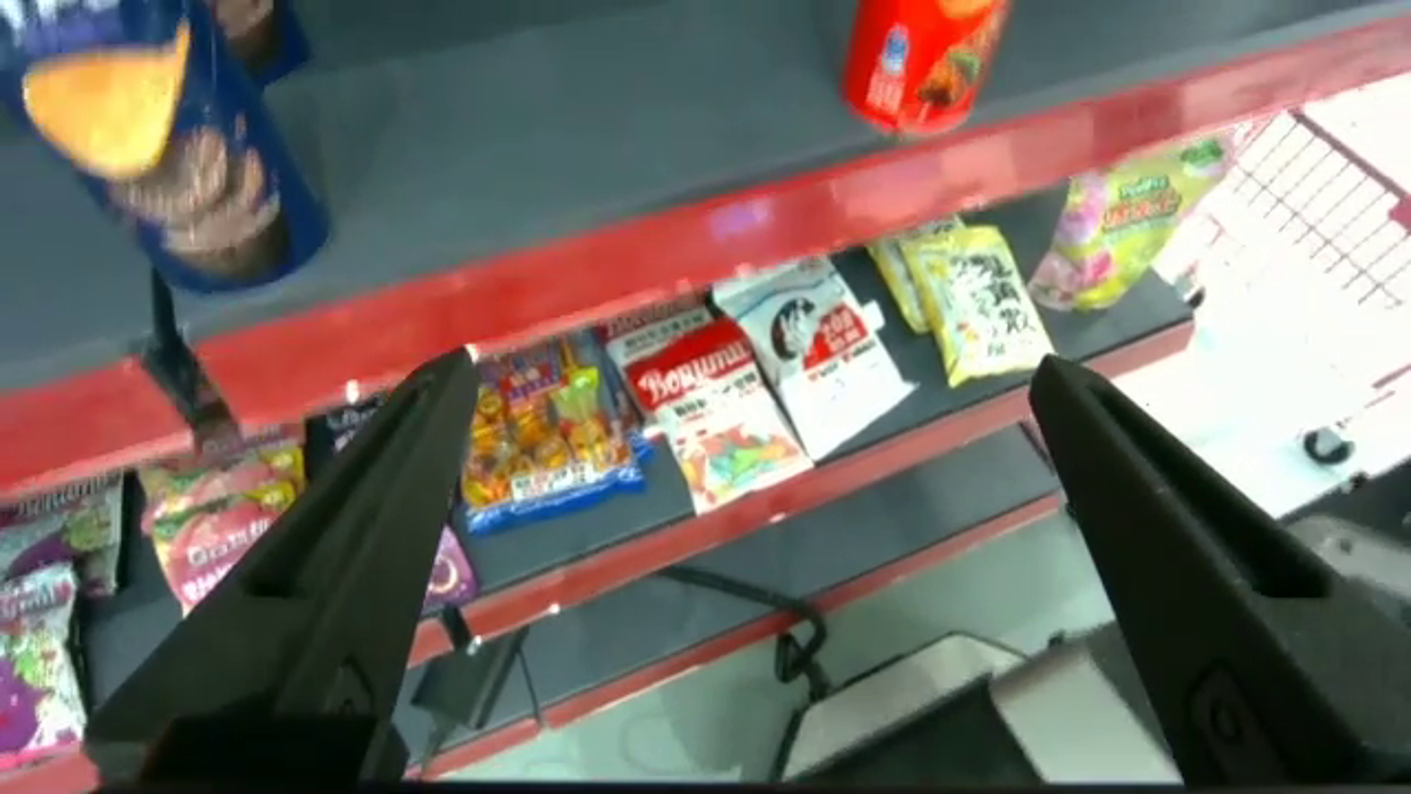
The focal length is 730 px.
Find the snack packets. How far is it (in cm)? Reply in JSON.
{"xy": [739, 409], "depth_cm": 69.8}
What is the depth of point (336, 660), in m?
0.078
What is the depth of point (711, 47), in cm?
37.4
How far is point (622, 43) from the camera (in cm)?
37.3
